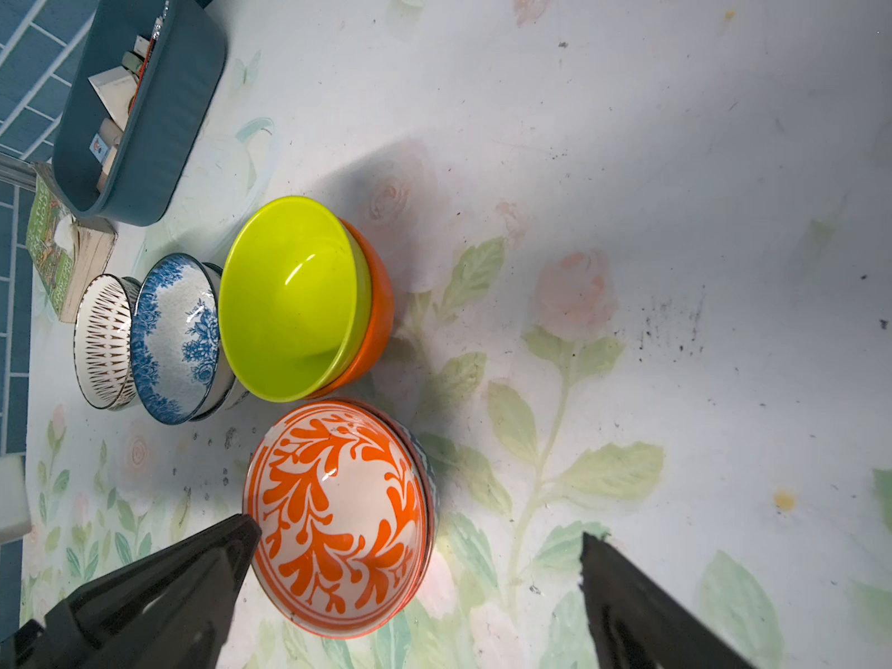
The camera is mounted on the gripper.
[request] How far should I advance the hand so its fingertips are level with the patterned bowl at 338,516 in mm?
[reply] 106 millimetres
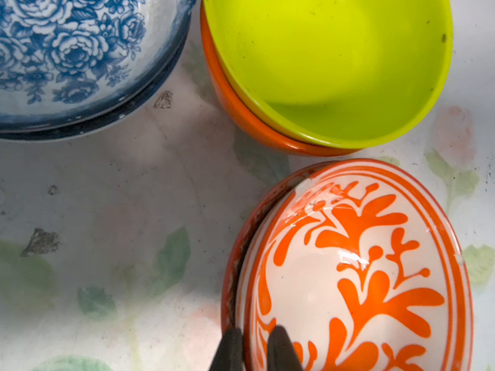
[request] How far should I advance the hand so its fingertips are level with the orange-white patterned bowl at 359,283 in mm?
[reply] 47 millimetres
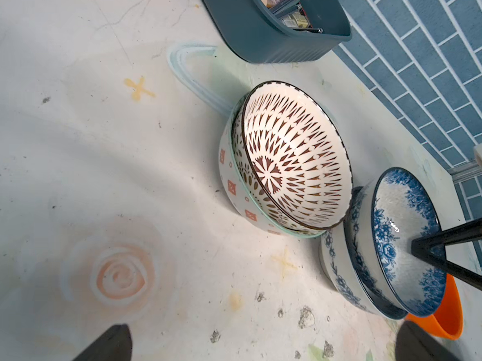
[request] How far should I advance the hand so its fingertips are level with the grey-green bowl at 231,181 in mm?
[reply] 105 millimetres
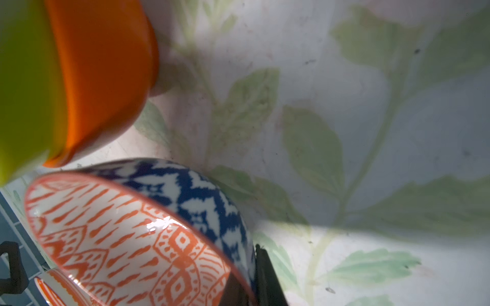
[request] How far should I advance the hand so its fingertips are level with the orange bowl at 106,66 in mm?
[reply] 8 millimetres
